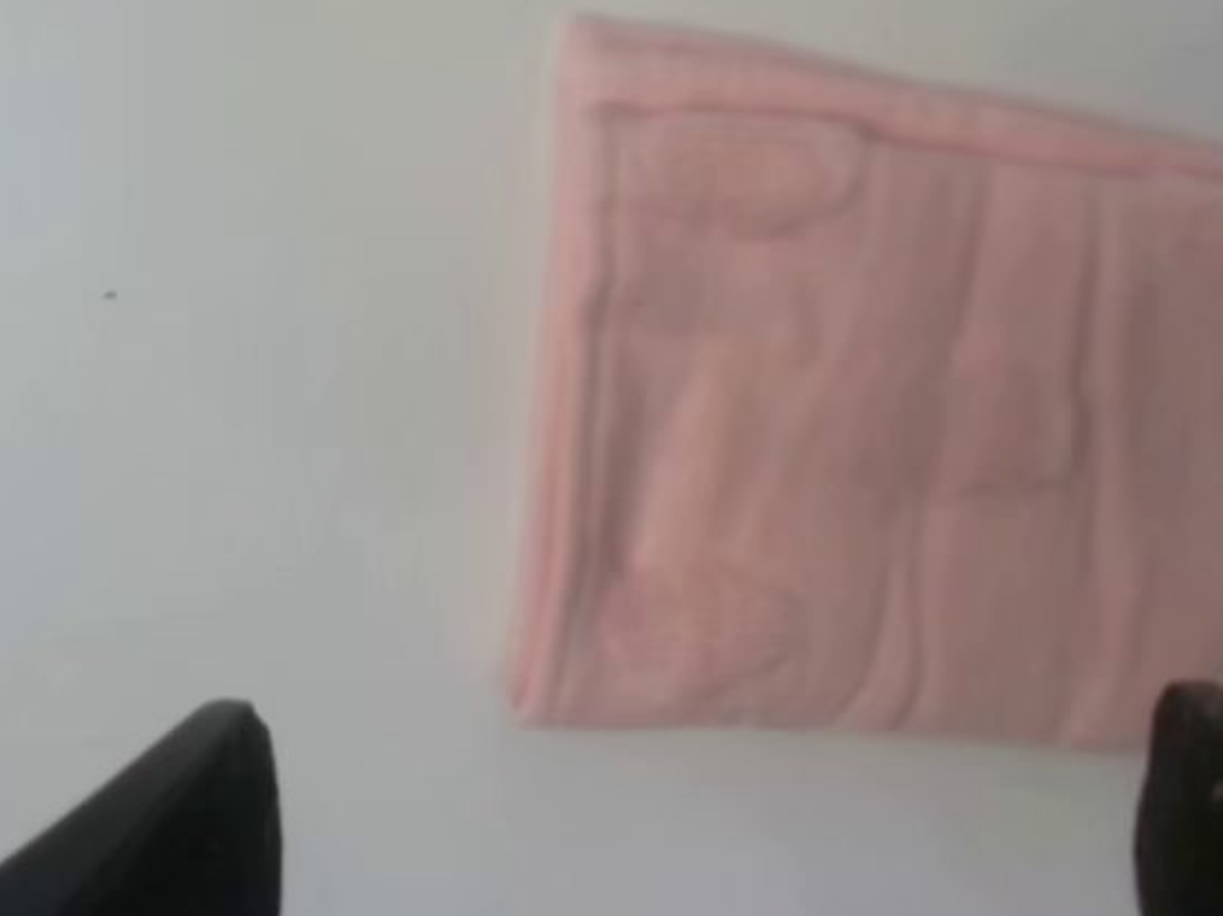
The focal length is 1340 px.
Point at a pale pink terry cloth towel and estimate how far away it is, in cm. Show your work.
Position in the image: (948, 411)
Edge pixels: (930, 730), (955, 92)
Size in pixels = √((955 - 930)² + (730 - 92)²) = 638 px
Real size ≈ 12.9 cm
Distance from the camera = focal length · real size / size in pixels = 1340 · 12.9 / 638 = 27.1 cm
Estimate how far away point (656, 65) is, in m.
0.237
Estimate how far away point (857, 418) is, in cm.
25.9
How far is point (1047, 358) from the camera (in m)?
0.269
